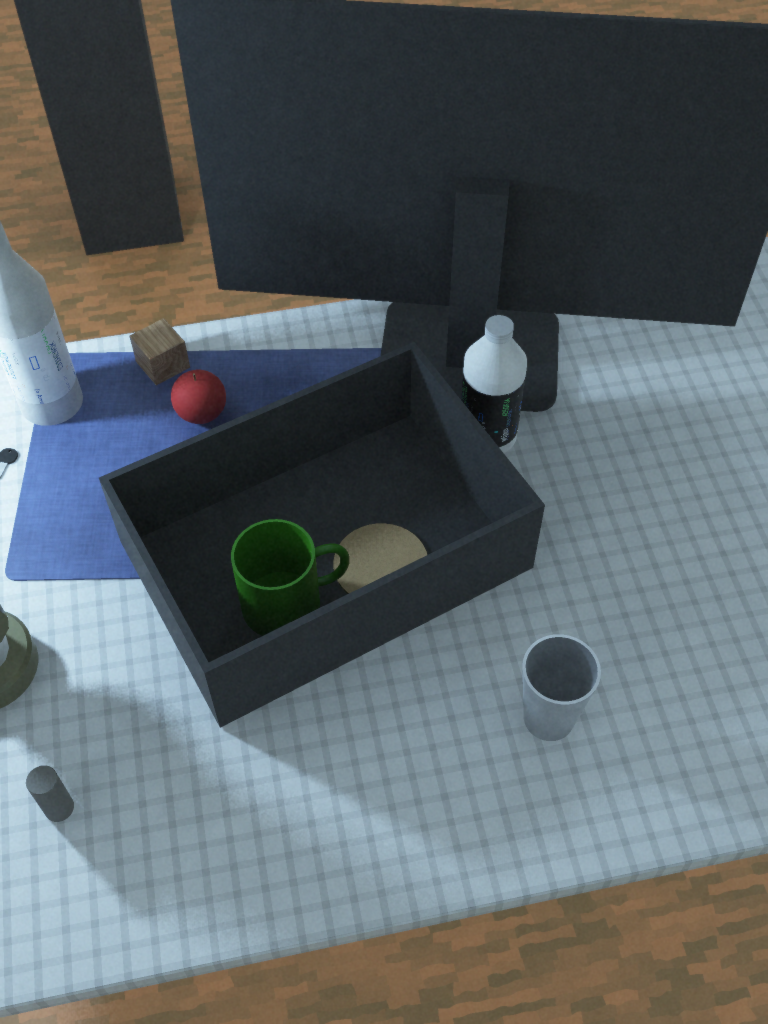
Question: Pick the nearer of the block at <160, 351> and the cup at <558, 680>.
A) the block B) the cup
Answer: B)

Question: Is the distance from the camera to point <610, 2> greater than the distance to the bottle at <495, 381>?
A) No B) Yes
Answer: B)

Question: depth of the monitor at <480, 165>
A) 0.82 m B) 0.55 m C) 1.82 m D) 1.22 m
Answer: D)

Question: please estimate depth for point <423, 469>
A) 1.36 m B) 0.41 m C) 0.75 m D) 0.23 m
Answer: A)

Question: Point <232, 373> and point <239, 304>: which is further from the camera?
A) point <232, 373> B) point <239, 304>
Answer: B)

